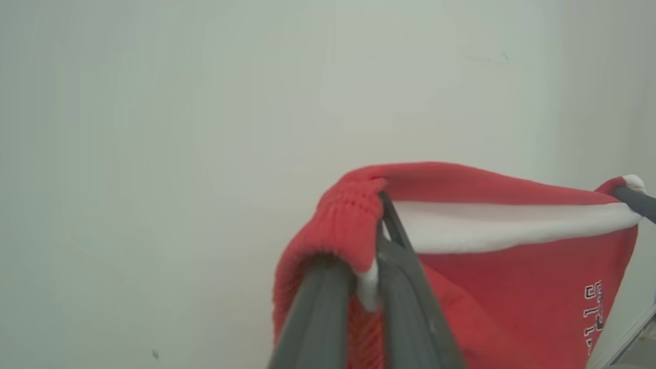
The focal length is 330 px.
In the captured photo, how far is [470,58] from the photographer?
42.3 cm

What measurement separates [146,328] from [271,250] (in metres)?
0.118

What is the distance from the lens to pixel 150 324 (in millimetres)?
267

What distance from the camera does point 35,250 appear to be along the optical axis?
0.746 feet

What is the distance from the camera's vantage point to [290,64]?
0.299 m

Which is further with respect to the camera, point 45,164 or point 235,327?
point 235,327

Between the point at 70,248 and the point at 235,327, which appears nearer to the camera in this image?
the point at 70,248

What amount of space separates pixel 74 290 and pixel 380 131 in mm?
311

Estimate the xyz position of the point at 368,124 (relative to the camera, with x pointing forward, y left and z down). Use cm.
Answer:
(35.6, -4.5, -6.6)

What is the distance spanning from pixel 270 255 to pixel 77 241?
150mm

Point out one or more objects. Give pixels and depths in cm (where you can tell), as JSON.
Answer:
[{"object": "pale wall", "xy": [190, 104], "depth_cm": 26.4}, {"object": "garment", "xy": [509, 270]}]

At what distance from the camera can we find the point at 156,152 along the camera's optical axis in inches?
10.11

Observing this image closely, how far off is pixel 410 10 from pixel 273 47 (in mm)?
174

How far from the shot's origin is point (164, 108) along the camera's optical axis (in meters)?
0.256

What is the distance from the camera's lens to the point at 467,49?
417 millimetres

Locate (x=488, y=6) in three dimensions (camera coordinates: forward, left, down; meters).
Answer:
(0.421, -0.218, -0.243)

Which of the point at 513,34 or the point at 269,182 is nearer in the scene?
the point at 269,182

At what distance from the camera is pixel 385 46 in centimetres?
35.0
